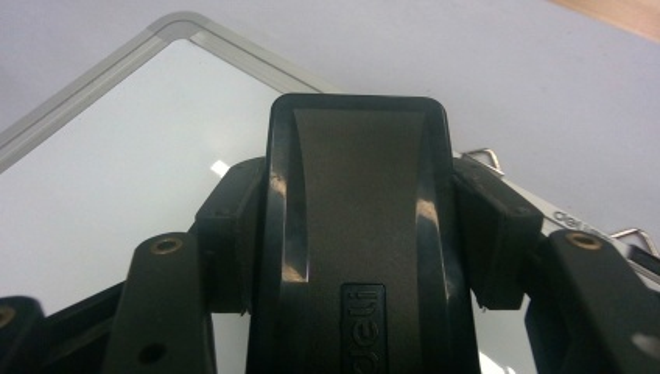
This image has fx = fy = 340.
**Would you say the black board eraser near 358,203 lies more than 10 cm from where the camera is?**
no

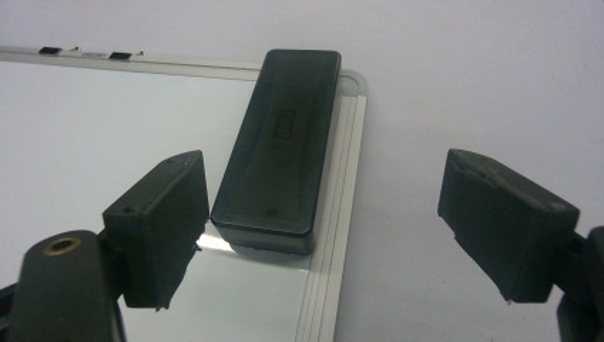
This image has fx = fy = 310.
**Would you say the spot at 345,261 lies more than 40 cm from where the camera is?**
no

